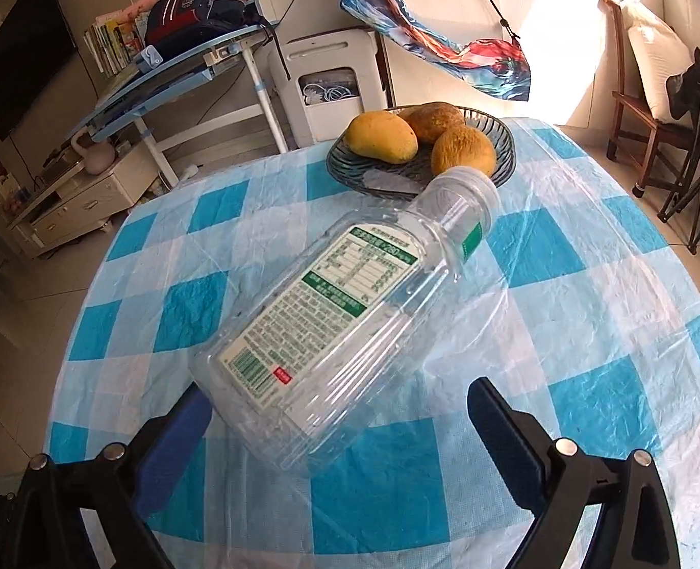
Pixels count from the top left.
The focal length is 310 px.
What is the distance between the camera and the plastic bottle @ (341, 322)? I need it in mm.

88mm

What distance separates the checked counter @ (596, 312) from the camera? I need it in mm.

123mm

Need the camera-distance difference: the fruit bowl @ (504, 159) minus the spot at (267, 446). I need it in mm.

113mm

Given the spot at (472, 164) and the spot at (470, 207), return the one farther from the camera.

the spot at (472, 164)

